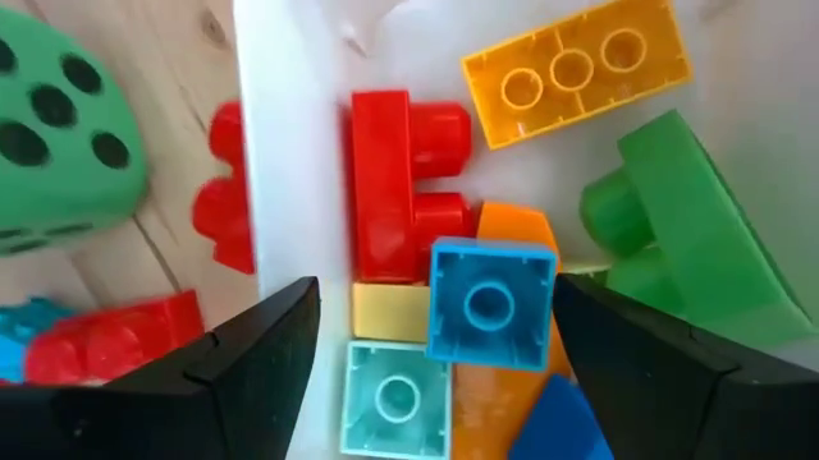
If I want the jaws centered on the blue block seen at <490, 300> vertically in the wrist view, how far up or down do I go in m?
down 0.004 m

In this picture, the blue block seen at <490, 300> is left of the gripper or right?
right

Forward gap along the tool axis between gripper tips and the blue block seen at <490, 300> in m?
about 0.006 m

